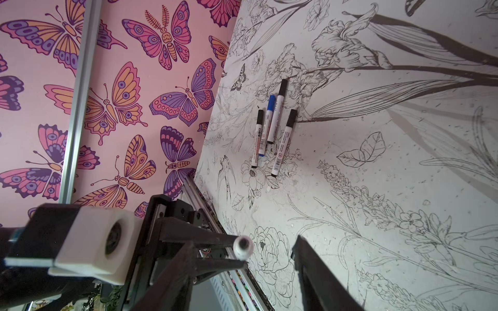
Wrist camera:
(1) Measure how far the blue cap at [272, 100] is from the gripper's fingertips. Give it in inches. Roughly is fine. Answer in JSON.
Solution: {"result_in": 14}
(2) How far forward, along the gripper's axis, is the black pen cap at [260, 111] from the tips of the jaws? Give it in inches. Roughly is fine. Answer in JSON.
Solution: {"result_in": 14}
(3) Is the gripper currently to the right of the black pen cap at [260, 111], so that it must move left? Answer in JSON.
Solution: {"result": false}
